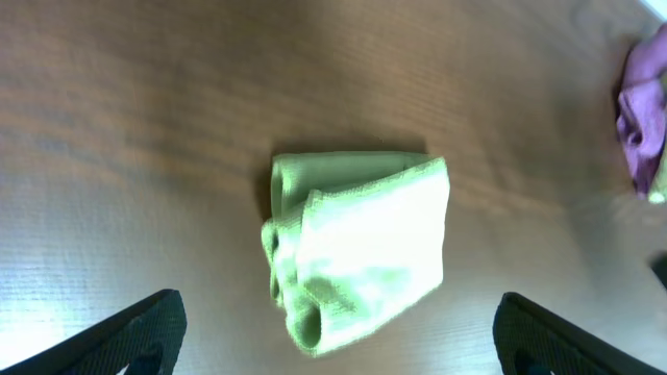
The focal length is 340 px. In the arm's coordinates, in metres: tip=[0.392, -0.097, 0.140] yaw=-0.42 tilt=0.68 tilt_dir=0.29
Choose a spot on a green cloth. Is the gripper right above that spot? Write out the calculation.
Green cloth: pixel (352, 233)
Spot straight below the gripper: (215, 231)
Offset right in the picture ≈ 0.076 m
Offset up in the picture ≈ 0.000 m
Picture right, in the arm's axes = (cos(yaw), sin(yaw)) = (cos(-0.42), sin(-0.42)) = (0.913, -0.408)
Picture up, in the arm's axes = (-sin(yaw), cos(yaw)) = (0.408, 0.913)
Move = offset right × picture right + offset up × picture up = 0.076 × (0.913, -0.408) + 0.000 × (0.408, 0.913) = (0.069, -0.031) m
New position = tip + move = (0.392, -0.097) + (0.069, -0.031) = (0.461, -0.128) m
Distance to move = √(0.069² + (-0.031)²) = 0.076 m
Lined up (within 0.02 m)? 0.076 ≥ 0.02, so no
